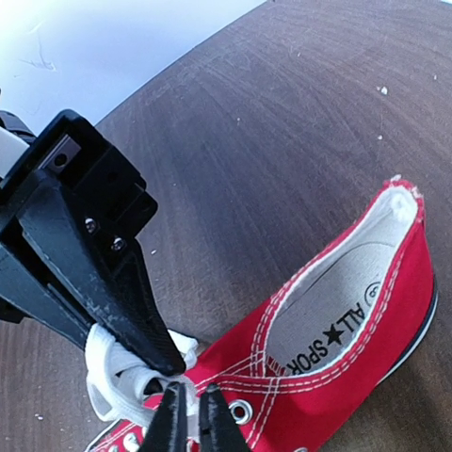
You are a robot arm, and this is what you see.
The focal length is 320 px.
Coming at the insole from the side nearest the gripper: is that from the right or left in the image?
left
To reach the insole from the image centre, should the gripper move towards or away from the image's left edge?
away from
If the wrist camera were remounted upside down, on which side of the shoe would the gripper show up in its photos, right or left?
right
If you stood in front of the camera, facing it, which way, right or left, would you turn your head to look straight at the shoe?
left
